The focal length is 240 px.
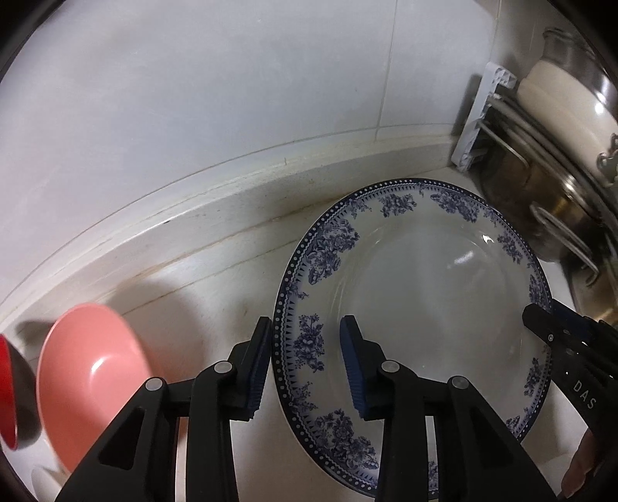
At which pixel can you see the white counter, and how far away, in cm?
(201,278), 17.1 cm

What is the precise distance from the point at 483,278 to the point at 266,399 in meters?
0.176

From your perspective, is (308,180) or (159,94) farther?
(308,180)

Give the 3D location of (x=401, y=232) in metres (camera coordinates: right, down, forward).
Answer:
(0.066, -0.021, 0.154)

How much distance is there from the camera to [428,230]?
155mm

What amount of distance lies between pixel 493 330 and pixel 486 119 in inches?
8.99

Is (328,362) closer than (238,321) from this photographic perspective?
Yes

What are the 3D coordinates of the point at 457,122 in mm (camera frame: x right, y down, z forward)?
(196, -180, 220)

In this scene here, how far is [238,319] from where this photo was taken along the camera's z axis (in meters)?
0.155

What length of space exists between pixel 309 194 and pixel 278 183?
0.110 feet

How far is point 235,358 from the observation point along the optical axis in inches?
3.44

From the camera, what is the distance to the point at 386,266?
150 millimetres

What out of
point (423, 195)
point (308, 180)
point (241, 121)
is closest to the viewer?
point (241, 121)

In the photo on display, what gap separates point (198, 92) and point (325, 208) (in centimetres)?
14.3

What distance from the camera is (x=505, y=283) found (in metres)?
0.136

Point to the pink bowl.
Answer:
(88,379)

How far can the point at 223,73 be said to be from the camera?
99 millimetres

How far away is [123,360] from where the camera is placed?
0.370 ft

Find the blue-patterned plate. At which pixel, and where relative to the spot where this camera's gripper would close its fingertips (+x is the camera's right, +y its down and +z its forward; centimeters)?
(417, 294), offset (7.7, -1.3, 1.8)

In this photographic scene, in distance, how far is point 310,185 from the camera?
0.624ft
